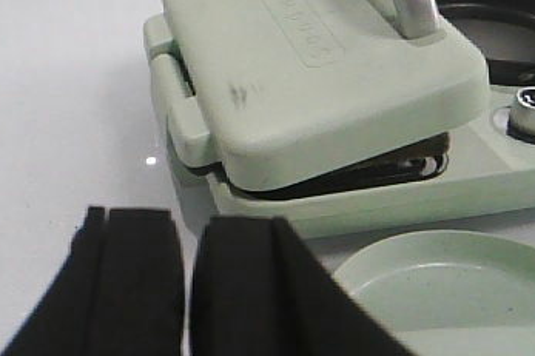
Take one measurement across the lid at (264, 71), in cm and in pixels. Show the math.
Physical size ≈ 18.7 cm
Opposite edges: (160, 110), (434, 8)
Size in pixels = √((434 − 160)² + (110 − 8)²) = 292 px
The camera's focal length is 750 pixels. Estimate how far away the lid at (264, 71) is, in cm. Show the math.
Depth = focal length × physical size / size in pixels = 750 × 18.7 / 292 = 48.0 cm
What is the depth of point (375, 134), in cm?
43.0
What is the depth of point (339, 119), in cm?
42.7
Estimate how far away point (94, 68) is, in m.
0.706
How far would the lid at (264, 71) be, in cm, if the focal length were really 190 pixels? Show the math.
Depth = focal length × physical size / size in pixels = 190 × 18.7 / 292 = 12.2 cm
